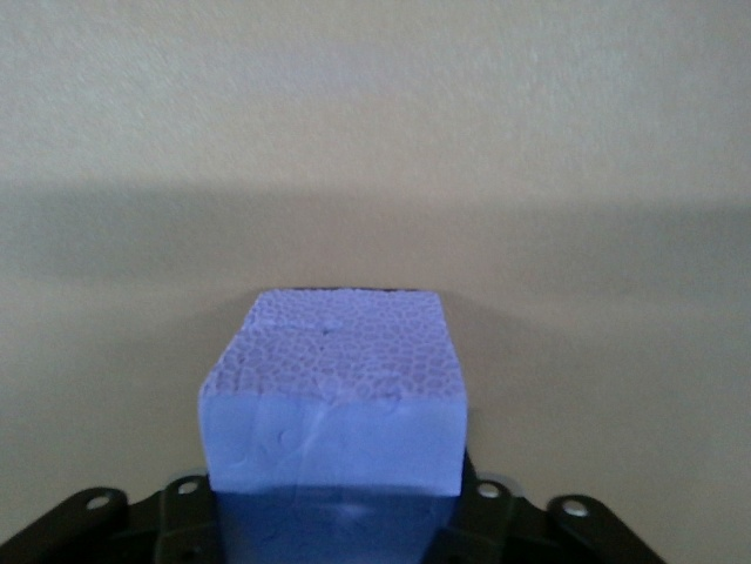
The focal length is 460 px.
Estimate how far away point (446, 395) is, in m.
0.101
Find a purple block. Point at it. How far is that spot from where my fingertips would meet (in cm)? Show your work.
Where the fingertips would meet: pixel (350, 459), depth ~ 16.4 cm
Purple block: pixel (335, 390), depth ~ 10.1 cm
Ahead = object depth - fingertip depth = 10.1 - 16.4 = -6.3 cm
Right of the fingertips ~ 0.0 cm
Down from the fingertips ~ -3.9 cm
Total distance = sqrt(ahead**2 + right**2 + down**2) = sqrt((-6.3)**2 + 0.0**2 + (-3.9)**2) = 7.4 cm
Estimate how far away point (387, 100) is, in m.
0.135
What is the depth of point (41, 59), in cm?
13.5
